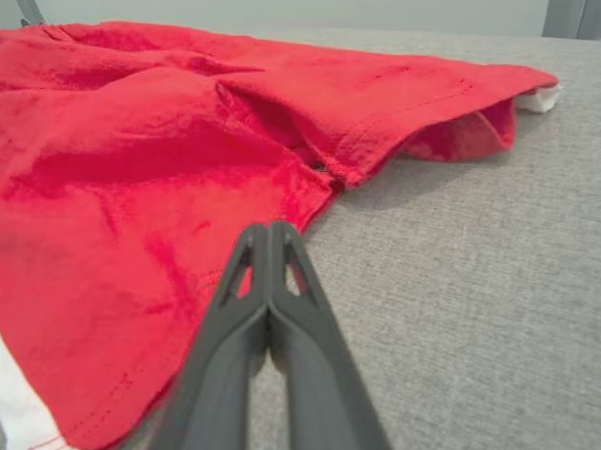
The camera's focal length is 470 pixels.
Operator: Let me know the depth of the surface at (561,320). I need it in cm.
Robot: The surface at (561,320) has a depth from the camera of 15.6cm.
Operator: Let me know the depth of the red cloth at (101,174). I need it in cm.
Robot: The red cloth at (101,174) has a depth from the camera of 21.4cm.
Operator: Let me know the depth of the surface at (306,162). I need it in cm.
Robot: The surface at (306,162) has a depth from the camera of 21.1cm.
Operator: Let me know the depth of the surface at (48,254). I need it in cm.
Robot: The surface at (48,254) has a depth from the camera of 17.7cm.
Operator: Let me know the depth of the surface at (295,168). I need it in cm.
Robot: The surface at (295,168) has a depth from the camera of 20.8cm.
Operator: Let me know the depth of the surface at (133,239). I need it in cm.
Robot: The surface at (133,239) has a depth from the camera of 19.2cm.
